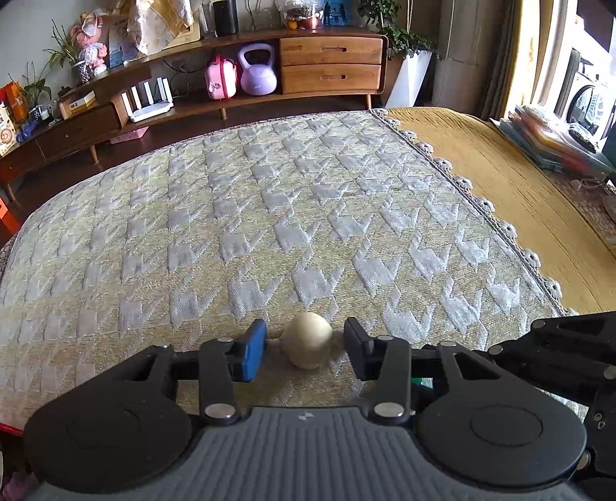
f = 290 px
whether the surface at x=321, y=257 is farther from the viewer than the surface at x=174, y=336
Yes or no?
yes
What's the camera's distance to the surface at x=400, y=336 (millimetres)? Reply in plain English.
Somewhere near 164 millimetres.
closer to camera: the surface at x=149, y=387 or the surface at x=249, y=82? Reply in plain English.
The surface at x=149, y=387.
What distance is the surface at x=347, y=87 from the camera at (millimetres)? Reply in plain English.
The depth is 1244 millimetres.
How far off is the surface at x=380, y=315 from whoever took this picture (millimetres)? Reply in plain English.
I'd estimate 174 millimetres.
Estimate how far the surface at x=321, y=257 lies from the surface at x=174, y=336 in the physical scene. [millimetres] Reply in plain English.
Estimated: 114 millimetres.
